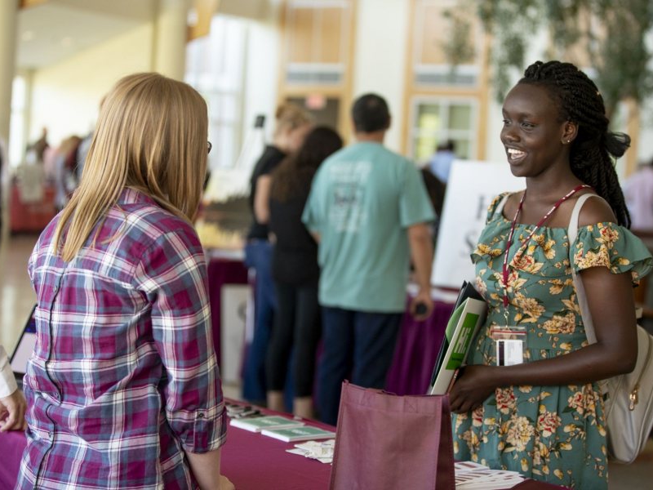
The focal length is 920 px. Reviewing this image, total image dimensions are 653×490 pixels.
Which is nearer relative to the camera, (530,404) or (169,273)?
(169,273)

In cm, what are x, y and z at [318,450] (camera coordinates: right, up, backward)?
(-2, -46, -205)

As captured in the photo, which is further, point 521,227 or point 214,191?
point 214,191

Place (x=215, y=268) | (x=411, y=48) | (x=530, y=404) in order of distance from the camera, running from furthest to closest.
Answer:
(x=411, y=48) > (x=215, y=268) > (x=530, y=404)

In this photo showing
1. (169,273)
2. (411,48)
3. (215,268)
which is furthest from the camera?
(411,48)

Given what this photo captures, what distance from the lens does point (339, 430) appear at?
1555 mm

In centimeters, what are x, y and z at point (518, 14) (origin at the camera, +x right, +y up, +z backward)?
(217, 261, -1046)

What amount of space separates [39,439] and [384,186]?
254 centimetres

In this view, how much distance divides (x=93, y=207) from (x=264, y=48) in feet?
65.9

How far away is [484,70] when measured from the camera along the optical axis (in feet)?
62.7

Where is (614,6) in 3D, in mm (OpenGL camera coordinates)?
(2994, 2476, -9634)

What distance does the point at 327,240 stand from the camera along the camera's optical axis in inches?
158

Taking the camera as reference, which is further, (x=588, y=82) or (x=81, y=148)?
(x=81, y=148)

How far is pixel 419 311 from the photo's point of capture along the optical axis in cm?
410

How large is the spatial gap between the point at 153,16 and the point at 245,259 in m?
13.6

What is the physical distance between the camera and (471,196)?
446cm

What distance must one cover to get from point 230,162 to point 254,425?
20.0 m

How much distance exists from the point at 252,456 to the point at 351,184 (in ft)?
6.72

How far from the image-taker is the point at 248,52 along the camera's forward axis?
21190 mm

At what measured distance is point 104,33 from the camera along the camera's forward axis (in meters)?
19.3

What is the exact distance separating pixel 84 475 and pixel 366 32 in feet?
63.1

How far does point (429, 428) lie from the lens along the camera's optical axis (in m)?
1.45

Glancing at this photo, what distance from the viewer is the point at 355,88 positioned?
1994cm
